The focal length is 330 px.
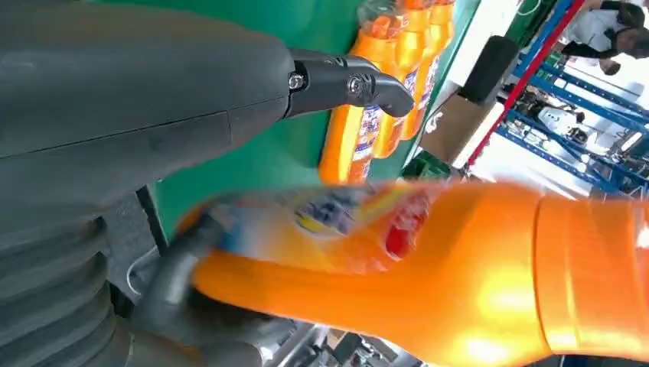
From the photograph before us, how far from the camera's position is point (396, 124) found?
20.95 inches
